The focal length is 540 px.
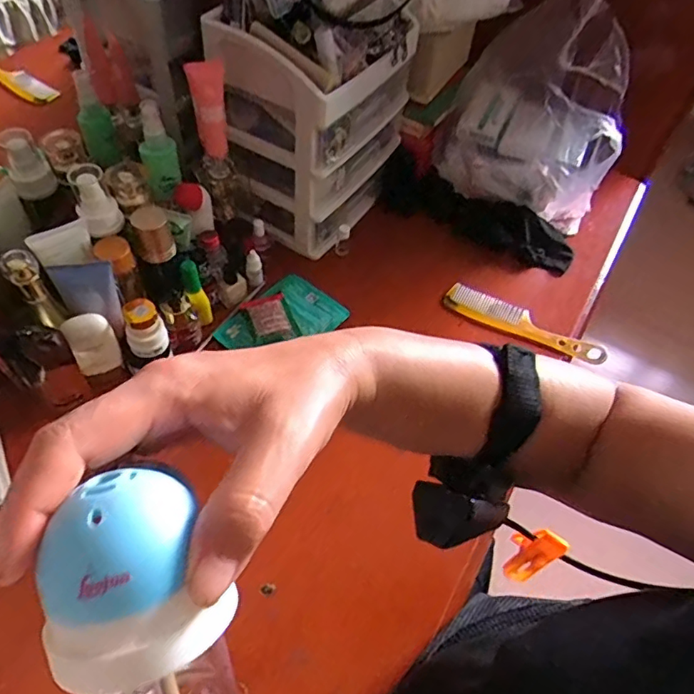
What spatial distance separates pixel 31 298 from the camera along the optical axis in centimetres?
52.8

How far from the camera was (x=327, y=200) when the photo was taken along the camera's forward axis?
0.70 m

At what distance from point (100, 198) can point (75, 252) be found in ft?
0.20

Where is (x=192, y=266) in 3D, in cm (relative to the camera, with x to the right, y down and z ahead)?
(-17.5, -9.2, 61.5)

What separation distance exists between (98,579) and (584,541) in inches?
12.51

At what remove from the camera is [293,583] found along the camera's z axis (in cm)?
50.0

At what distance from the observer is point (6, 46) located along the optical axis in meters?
2.01

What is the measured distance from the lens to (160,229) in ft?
1.91

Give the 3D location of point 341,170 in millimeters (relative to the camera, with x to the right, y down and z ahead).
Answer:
(-8, -227, 704)

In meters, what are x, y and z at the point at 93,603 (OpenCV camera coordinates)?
(-0.070, 0.071, 0.147)

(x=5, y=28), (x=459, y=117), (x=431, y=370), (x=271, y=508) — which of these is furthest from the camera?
(x=5, y=28)

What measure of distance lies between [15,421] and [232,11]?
508 millimetres

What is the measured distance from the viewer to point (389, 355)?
0.790ft

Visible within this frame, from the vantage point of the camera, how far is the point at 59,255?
548 millimetres

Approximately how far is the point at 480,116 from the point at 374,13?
0.21 m

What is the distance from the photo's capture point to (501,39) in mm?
795

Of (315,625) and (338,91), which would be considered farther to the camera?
(338,91)

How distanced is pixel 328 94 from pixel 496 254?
1.234 ft

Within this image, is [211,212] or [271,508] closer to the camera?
[271,508]

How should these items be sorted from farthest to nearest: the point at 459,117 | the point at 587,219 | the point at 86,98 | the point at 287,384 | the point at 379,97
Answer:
the point at 587,219
the point at 459,117
the point at 379,97
the point at 86,98
the point at 287,384

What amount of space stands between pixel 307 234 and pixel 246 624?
48.1 cm

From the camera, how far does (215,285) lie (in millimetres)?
666

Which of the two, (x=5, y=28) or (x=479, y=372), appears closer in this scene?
(x=479, y=372)
